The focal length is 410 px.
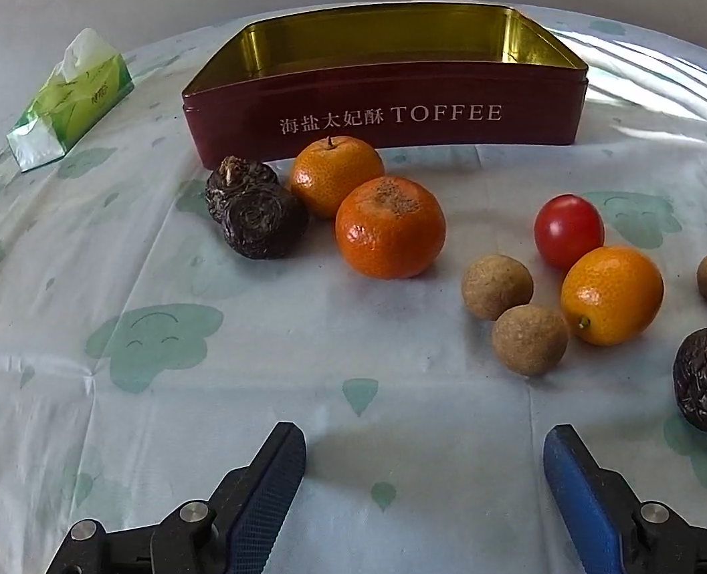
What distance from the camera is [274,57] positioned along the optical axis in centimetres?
33.9

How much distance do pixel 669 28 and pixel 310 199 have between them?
81.2 cm

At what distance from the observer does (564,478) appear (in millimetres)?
87

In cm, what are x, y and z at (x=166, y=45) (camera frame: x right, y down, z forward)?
(-31.6, -38.7, 53.0)

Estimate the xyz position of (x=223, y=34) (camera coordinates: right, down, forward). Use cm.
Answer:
(-20.1, -36.1, 49.1)

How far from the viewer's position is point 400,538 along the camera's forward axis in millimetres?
101

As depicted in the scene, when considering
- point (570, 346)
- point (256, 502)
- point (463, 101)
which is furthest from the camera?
point (463, 101)

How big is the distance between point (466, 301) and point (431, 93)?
124 millimetres

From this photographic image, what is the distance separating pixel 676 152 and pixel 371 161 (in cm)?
21.8

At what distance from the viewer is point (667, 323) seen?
0.13 meters

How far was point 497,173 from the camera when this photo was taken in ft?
0.66

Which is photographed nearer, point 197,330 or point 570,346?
point 570,346

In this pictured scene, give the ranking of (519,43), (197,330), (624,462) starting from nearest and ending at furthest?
(624,462) < (197,330) < (519,43)

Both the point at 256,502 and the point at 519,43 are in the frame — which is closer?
the point at 256,502

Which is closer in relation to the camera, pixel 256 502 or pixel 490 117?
pixel 256 502

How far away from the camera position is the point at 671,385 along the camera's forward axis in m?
0.12

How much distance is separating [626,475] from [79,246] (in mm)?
296

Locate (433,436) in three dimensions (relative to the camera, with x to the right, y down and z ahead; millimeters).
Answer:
(24, 46, 120)

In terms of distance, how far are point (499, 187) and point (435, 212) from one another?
0.07 m

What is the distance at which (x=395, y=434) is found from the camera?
122mm

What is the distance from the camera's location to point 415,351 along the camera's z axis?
140 mm

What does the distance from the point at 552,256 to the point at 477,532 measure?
10.7 centimetres

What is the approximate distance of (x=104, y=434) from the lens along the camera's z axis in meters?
0.14
